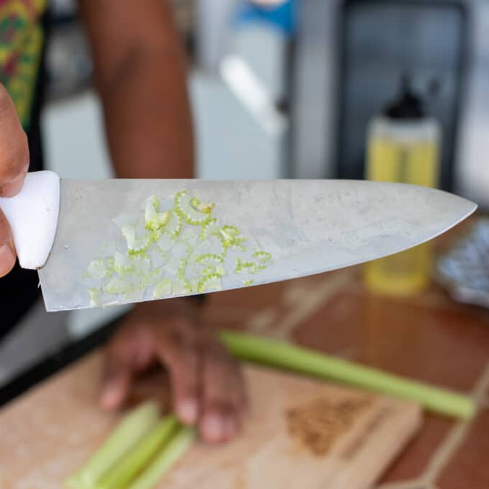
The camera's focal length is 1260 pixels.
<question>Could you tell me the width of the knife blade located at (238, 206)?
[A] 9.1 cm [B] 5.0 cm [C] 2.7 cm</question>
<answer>[B] 5.0 cm</answer>
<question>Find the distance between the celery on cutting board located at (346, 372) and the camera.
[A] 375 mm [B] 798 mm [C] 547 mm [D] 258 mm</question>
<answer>[B] 798 mm</answer>
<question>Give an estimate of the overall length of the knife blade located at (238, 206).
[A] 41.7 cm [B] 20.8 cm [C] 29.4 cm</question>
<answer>[B] 20.8 cm</answer>
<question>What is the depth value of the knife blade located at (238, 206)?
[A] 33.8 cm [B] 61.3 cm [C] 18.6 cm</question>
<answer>[B] 61.3 cm</answer>
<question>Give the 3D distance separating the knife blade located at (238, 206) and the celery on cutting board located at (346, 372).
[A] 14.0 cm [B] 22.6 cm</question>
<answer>[B] 22.6 cm</answer>
